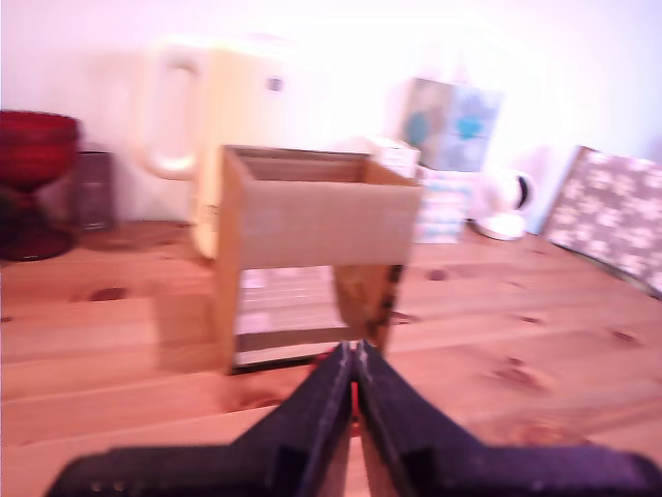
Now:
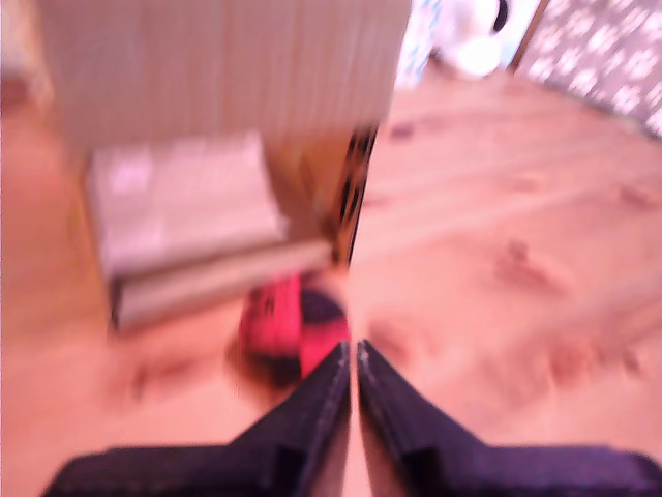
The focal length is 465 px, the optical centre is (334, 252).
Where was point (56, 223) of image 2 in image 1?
[198, 313]
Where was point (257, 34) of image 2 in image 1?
[338, 212]
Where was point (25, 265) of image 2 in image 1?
[179, 335]
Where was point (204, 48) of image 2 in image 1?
[311, 217]
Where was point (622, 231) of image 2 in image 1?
[606, 359]
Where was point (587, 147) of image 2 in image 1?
[592, 298]
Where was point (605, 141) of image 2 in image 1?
[610, 295]
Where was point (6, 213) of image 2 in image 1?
[169, 305]
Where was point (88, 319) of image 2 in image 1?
[216, 368]
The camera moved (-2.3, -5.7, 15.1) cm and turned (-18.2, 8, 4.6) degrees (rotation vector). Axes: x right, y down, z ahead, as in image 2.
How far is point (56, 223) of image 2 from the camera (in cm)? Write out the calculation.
Match in image 1: (198, 313)
Lens distortion: small
With the camera's turn undone = (198, 313) rotated by (18.2, -8, -4.6) degrees = (122, 177)
Parallax in x = 122 − 56 = 66 px
Pixels from centre = 122 − 334 = -212 px
Depth = (focal length × move right − pixels from centre × move ahead) / parallax = (465 × (-2.3) − (-212) × 15.1) / 66 = (-1069.5 − (-3201.2)) / 66 = 2131.7 / 66 = 32.3 cm
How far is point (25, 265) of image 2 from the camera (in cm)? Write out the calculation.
Match in image 1: (179, 335)
Lens distortion: small
With the camera's turn undone = (179, 335) rotated by (18.2, -8, -4.6) degrees = (106, 202)
Parallax in x = 106 − 25 = 81 px
Pixels from centre = 106 − 334 = -228 px
Depth = (focal length × move right − pixels from centre × move ahead) / parallax = (465 × (-2.3) − (-228) × 15.1) / 81 = (-1069.5 − (-3442.8)) / 81 = 2373.3 / 81 = 29.3 cm
